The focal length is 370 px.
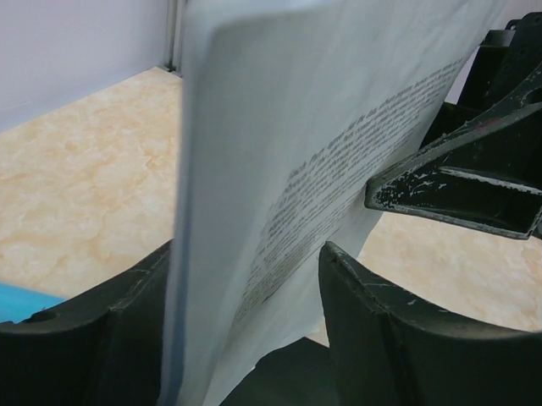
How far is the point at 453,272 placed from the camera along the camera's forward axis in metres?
0.462

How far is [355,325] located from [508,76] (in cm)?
17.5

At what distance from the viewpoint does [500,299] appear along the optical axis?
449 mm

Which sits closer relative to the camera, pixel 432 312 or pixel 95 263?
pixel 432 312

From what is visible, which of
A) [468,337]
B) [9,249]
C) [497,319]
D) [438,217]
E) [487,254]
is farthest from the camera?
[487,254]

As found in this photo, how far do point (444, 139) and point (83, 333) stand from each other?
0.162 meters

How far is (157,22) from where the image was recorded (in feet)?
2.135

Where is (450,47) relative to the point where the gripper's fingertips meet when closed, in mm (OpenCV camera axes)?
(85, -85, 8)

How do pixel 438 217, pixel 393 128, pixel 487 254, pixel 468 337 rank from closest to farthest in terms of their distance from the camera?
pixel 468 337 → pixel 393 128 → pixel 438 217 → pixel 487 254

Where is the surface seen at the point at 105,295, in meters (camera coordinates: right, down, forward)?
(-0.040, 0.023, 0.086)

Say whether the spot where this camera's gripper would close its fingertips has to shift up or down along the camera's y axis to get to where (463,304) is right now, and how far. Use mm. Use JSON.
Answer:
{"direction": "down", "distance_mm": 97}

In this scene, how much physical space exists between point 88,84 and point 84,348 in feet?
1.981

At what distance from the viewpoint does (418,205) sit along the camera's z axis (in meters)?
0.177

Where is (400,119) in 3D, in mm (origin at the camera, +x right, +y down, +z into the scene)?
(55, -35, 158)

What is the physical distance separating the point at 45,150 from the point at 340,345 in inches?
18.01

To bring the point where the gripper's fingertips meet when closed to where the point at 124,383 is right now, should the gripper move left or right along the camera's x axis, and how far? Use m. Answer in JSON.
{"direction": "left", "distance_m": 0.024}

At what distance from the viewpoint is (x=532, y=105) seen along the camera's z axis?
0.160 m

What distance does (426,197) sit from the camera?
6.92 inches

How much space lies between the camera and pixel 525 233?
0.178 m

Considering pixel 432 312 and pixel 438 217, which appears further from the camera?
pixel 438 217

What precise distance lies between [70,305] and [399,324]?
0.070 meters

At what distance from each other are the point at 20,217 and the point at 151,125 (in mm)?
231

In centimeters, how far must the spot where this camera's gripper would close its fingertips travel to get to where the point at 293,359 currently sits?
21.3

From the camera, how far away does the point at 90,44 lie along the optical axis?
1.744 ft

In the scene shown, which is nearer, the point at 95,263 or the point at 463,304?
the point at 95,263

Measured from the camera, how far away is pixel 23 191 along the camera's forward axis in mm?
382

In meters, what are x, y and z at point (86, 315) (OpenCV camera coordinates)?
(-0.037, 0.023, 0.072)
